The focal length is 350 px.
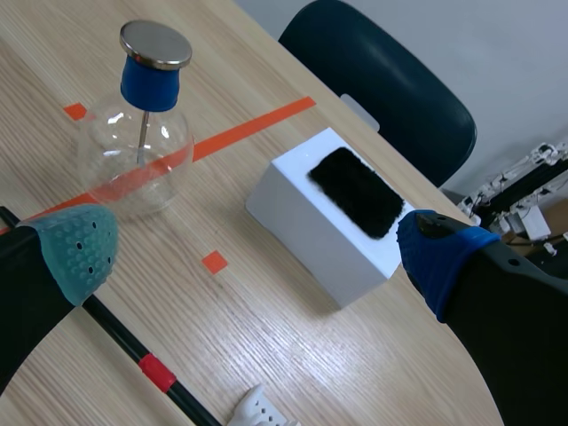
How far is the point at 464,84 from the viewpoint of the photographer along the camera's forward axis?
133.2cm

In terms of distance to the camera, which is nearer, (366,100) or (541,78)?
(366,100)

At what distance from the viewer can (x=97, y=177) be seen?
0.277m

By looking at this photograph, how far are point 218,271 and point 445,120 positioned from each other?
0.495 m

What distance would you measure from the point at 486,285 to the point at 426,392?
1.099 ft

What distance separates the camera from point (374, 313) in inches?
14.81

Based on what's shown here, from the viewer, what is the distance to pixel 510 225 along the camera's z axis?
1.690 metres

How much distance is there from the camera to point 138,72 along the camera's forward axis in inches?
8.92

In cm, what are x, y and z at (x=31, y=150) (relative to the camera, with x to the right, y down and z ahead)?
(-23.4, -5.5, 31.1)

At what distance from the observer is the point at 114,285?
28.0cm

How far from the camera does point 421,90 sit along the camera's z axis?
62.0 cm

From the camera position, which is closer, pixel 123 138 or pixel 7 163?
pixel 123 138

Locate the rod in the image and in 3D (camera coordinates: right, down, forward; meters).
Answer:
(134, 351), at (-0.109, 0.098, 0.241)

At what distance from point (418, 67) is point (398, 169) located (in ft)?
0.733

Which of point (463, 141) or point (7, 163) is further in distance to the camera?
point (463, 141)

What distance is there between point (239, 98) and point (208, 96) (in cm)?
4.5

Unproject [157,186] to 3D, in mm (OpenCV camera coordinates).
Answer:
(-111, -20, 290)

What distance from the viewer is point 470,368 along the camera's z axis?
391mm
